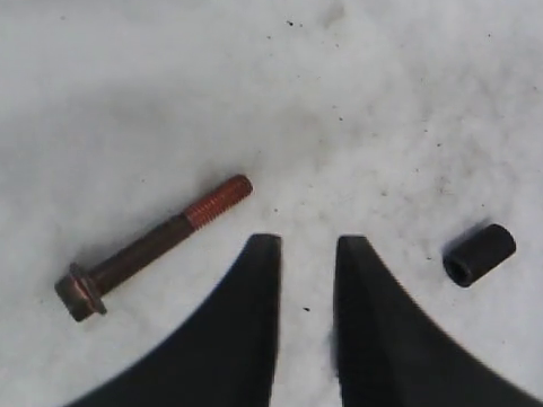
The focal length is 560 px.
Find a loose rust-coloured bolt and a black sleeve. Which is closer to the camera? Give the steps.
Loose rust-coloured bolt: pixel (156, 246), depth ≈ 18.7 cm
Black sleeve: pixel (479, 253), depth ≈ 26.8 cm
Comparison: 18.7 < 26.8
Closer: loose rust-coloured bolt
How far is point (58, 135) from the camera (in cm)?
18.3
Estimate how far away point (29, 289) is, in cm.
18.3
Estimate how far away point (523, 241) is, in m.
0.302
